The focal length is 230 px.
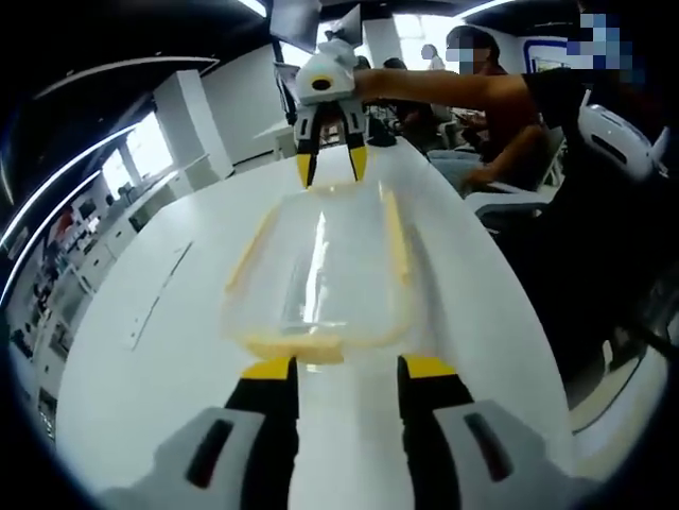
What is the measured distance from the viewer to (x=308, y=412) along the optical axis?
15.1 cm

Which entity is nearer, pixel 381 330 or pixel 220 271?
pixel 381 330

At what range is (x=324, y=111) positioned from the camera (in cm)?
27.4

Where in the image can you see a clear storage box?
(317, 266)

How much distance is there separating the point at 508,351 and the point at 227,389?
10.75 inches

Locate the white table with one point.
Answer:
[149, 351]

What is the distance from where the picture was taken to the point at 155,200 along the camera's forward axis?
7.001 feet

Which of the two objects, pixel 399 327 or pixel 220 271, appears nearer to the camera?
pixel 399 327

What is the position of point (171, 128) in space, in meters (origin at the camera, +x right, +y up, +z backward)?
(-3.307, 2.401, -2.802)

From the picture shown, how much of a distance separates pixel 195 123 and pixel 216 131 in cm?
67.3

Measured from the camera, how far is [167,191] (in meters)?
2.130

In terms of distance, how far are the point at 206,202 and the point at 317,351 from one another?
729mm

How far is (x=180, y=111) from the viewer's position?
265.0 centimetres

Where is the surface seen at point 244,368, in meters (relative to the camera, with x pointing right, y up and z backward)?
(-0.102, -0.118, -0.192)

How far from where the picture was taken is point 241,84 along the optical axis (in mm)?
3357

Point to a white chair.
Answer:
(621, 143)

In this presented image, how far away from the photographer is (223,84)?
3.266m

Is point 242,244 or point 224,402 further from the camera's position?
point 242,244

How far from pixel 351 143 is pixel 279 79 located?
2.197 feet

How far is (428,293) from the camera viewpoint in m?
0.216
